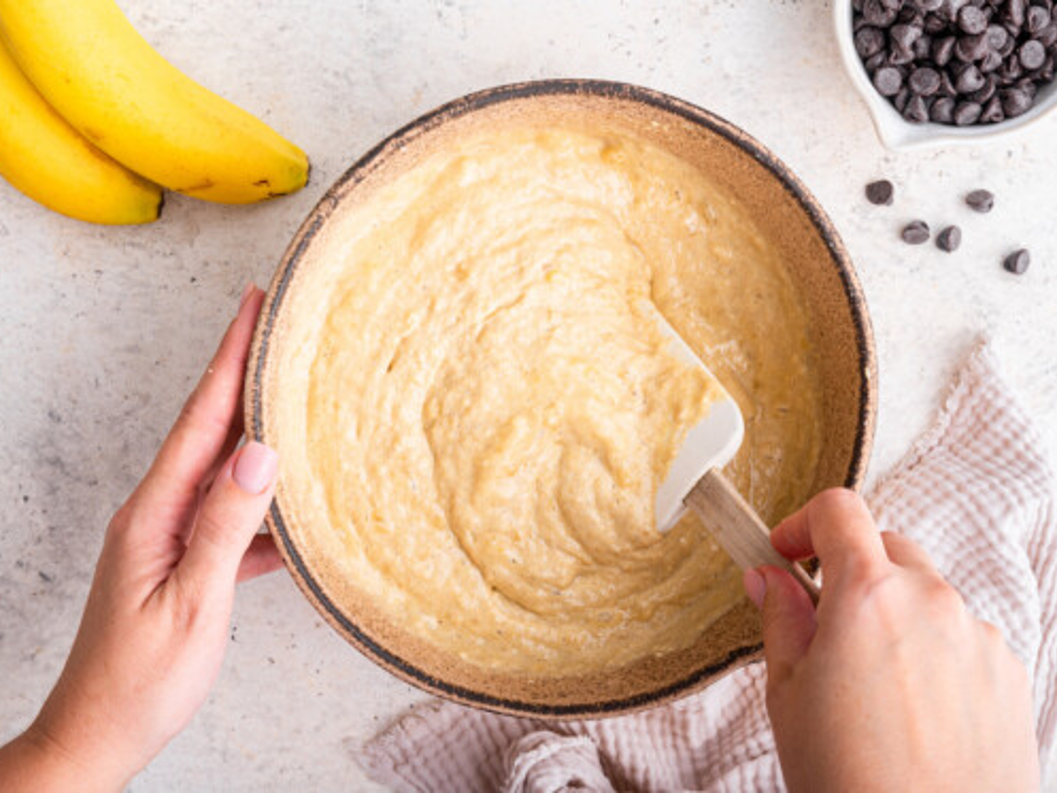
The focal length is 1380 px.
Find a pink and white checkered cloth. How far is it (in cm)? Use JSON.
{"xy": [728, 721], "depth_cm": 56.9}
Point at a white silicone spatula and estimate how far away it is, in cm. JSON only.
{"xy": [715, 485], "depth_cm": 47.7}
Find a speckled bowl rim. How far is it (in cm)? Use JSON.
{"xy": [322, 220], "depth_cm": 44.7}
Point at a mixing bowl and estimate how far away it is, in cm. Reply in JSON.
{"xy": [775, 222], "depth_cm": 49.6}
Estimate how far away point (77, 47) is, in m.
0.482
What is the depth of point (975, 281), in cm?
57.3
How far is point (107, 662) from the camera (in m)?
0.459
